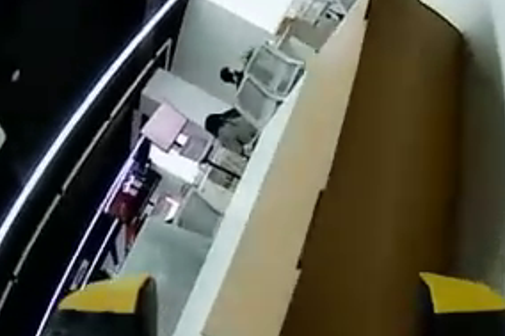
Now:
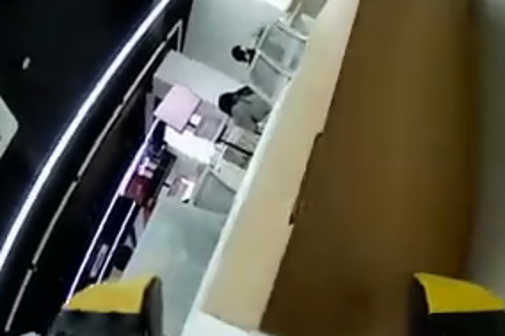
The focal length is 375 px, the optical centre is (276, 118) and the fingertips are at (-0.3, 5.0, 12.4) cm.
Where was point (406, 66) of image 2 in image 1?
[399, 118]
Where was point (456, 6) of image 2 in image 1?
[445, 56]
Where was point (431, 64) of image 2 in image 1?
[421, 114]
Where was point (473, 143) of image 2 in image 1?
[456, 183]
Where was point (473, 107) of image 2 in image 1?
[457, 150]
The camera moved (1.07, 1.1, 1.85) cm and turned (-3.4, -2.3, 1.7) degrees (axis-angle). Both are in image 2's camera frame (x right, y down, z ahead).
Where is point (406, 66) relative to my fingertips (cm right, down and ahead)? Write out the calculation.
In image 1: (399, 118)
Lens distortion: too large to triangulate
Depth by eye ≈ 19.3 cm
Right of the camera ≈ 7.0 cm
Down from the camera ≈ -2.8 cm
From the fingertips = (right, down, depth) − fingertips = (7.0, -2.8, 19.3) − (-0.3, 5.0, 12.4) = (7.3, -7.8, 6.9) cm
Would the fingertips close on that exact spot? no
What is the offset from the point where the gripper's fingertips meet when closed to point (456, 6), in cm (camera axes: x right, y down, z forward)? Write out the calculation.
In image 1: (445, 56)
Lens distortion: too large to triangulate
Depth by eye ≈ 24.6 cm
Right of the camera ≈ 13.3 cm
Down from the camera ≈ -8.3 cm
From the fingertips = (right, down, depth) − fingertips = (13.3, -8.3, 24.6) − (-0.3, 5.0, 12.4) = (13.6, -13.3, 12.2) cm
Would the fingertips close on that exact spot? no
